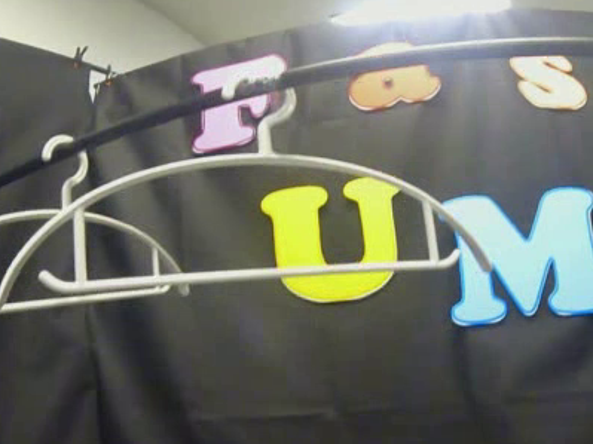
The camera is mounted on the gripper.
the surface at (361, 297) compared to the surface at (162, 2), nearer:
The surface at (361, 297)
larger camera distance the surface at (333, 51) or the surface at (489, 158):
The surface at (333, 51)
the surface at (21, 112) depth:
118.3 centimetres
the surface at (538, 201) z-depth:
93.6 centimetres
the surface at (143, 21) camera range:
260.3 centimetres
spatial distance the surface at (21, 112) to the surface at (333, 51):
87.9 centimetres
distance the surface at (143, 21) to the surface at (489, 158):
243.7 centimetres
